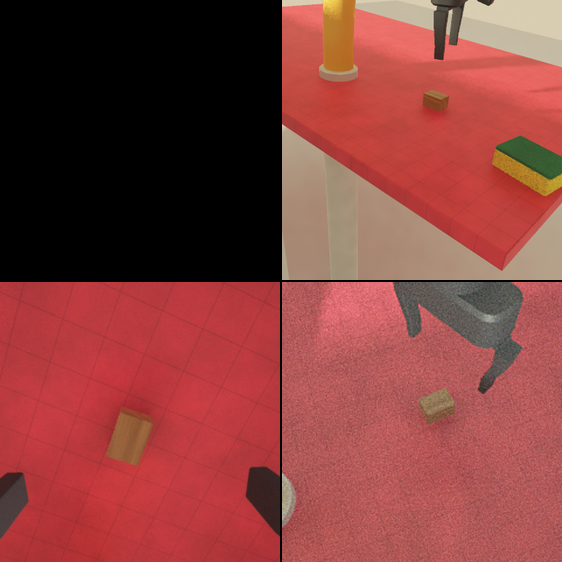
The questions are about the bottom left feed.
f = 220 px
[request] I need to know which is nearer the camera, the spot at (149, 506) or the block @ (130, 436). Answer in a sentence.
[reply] Between the block @ (130, 436) and the spot at (149, 506), the nearer to the camera turns out to be the block @ (130, 436).
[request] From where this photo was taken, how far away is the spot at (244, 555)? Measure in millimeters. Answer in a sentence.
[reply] Along the camera's viewing axis, the spot at (244, 555) is 269 millimeters out.
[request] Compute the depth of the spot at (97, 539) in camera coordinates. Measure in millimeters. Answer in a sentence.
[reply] Measured from the camera, the spot at (97, 539) is 257 millimeters away.
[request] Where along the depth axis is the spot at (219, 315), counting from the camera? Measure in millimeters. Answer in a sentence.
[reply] The z-distance from the camera to the spot at (219, 315) is 199 millimeters.
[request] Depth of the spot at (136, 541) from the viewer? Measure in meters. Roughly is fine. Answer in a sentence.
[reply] In this image, the depth of the spot at (136, 541) is roughly 0.26 meters.
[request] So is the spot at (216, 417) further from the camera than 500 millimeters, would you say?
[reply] No
